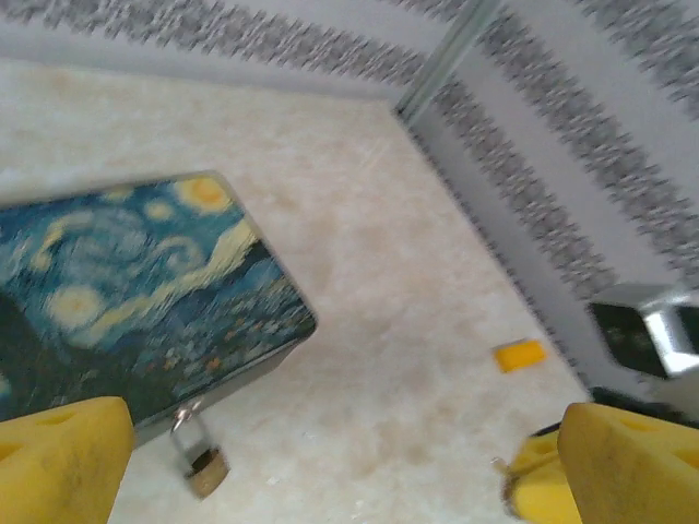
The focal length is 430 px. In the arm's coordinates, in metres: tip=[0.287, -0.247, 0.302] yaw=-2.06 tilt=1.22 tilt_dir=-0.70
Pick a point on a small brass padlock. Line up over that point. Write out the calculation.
Small brass padlock: pixel (204, 461)
Spot straight below the gripper: below the picture
Error right in the picture: about 0.028 m
Error up in the picture: about 0.060 m
Picture right, in the arm's axes = (cos(yaw), sin(yaw)) = (cos(-2.06), sin(-2.06)) = (-0.470, -0.883)
Picture up, in the arm's axes = (-sin(yaw), cos(yaw)) = (0.883, -0.470)
Move = error right * picture right + error up * picture up = 0.028 * (-0.470, -0.883) + 0.060 * (0.883, -0.470) = (0.040, -0.053) m
Goal = tip + move = (0.287, -0.247) + (0.040, -0.053) = (0.327, -0.300) m
Distance to move = sqrt(0.040^2 + (-0.053)^2) = 0.066 m
Lined up before moving (within 0.02 m)? 0.066 >= 0.02, so no
